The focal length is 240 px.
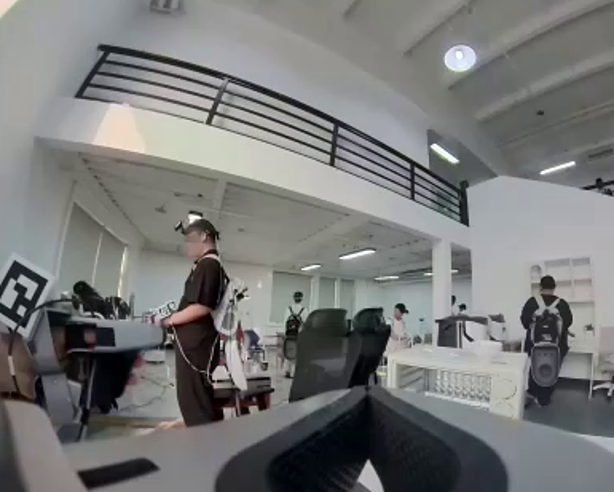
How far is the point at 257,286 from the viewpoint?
5848mm

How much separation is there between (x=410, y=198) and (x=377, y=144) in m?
1.05

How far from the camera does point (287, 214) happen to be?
3.80 meters

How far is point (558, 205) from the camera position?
2434mm

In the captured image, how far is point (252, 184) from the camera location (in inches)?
107.86

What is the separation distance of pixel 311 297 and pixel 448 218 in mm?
3617

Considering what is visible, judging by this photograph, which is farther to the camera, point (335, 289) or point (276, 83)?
point (335, 289)

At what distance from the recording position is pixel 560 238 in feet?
7.64

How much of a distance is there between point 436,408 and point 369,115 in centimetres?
441.7

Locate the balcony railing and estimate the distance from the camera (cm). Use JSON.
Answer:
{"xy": [254, 115], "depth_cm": 293.1}

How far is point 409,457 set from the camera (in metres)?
0.06

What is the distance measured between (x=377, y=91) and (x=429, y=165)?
5.929 ft

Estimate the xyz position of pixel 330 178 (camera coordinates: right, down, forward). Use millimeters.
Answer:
(279, -847, 2952)

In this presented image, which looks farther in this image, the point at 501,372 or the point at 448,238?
the point at 448,238

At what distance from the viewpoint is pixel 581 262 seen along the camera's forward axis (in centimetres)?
198.1

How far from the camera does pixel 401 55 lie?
3.91 m

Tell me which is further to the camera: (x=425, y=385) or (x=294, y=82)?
(x=294, y=82)

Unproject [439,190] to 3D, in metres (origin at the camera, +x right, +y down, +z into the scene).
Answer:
(2.529, -1.136, 4.156)
